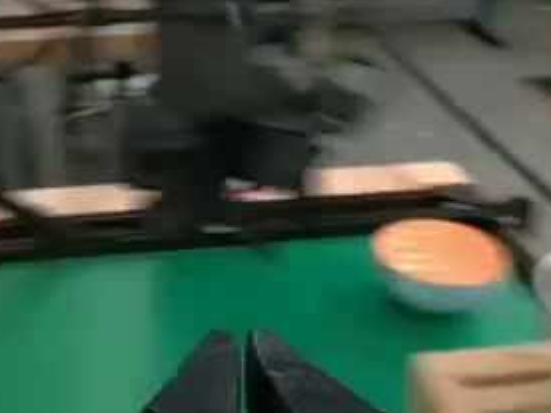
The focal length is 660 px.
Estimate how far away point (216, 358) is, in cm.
9.5
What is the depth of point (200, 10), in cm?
39.6
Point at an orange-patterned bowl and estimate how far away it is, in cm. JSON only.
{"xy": [444, 264], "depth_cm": 64.9}
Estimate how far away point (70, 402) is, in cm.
57.1
